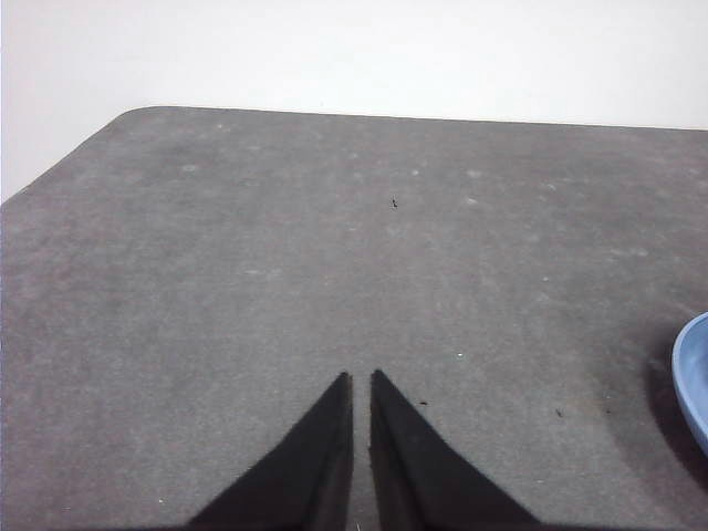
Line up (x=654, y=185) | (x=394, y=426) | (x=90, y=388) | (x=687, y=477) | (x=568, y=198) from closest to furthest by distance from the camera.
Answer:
(x=394, y=426) < (x=687, y=477) < (x=90, y=388) < (x=568, y=198) < (x=654, y=185)

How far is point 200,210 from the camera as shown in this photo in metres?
0.456

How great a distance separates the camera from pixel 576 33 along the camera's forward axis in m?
0.667

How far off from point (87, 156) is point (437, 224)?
38.7 centimetres

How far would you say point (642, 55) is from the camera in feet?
2.247

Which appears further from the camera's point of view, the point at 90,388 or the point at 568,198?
the point at 568,198

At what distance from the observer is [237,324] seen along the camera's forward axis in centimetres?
32.5

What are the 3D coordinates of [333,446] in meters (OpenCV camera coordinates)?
(-0.005, 0.032, 0.088)

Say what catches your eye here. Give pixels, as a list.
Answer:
- blue plate [695,381]

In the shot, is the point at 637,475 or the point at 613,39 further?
the point at 613,39

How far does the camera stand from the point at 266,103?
0.704 metres

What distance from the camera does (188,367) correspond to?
292mm

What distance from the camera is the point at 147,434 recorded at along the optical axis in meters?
0.253

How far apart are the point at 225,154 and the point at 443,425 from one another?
0.423 meters

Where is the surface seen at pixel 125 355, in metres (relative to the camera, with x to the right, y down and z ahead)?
(-0.139, 0.053, 0.297)

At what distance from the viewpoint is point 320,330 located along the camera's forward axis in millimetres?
324

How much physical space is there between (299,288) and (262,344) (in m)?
0.062

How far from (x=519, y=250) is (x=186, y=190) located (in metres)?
0.315
